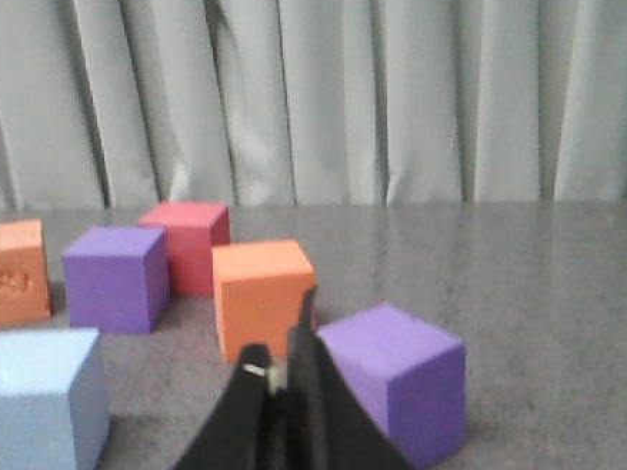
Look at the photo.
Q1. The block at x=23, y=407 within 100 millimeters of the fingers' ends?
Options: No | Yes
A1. No

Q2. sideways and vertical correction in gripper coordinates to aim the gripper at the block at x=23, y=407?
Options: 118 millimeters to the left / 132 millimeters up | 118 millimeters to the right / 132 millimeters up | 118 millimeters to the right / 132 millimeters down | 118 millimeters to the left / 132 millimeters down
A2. 118 millimeters to the left / 132 millimeters down

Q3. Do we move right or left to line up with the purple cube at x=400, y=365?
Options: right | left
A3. right

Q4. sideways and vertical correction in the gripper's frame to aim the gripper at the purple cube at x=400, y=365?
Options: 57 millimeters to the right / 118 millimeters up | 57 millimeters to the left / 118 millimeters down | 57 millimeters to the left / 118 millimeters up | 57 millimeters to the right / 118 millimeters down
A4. 57 millimeters to the right / 118 millimeters down

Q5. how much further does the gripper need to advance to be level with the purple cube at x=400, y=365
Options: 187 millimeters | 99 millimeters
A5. 187 millimeters

